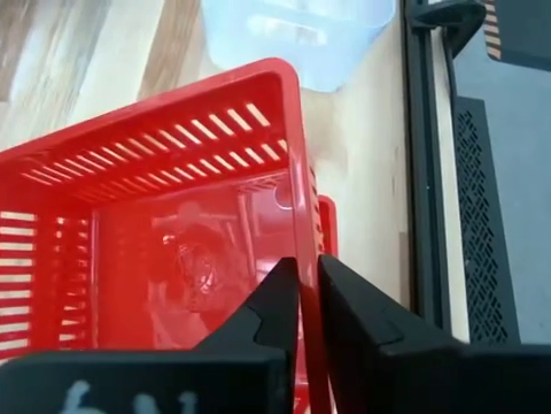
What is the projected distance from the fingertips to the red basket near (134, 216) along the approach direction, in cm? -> 8.3 centimetres
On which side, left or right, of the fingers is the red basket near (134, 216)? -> left
